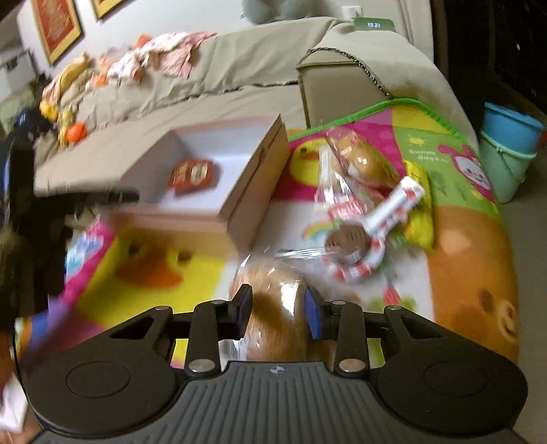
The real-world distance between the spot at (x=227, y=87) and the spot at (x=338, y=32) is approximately 59.2 cm.
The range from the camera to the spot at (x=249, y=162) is 24.8 cm.
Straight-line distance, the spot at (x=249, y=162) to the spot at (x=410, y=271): 18.5 cm.
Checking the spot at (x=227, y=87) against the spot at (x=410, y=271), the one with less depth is the spot at (x=410, y=271).
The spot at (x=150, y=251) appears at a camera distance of 28.3 cm.
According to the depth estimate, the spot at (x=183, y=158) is 41.1 cm from the camera.
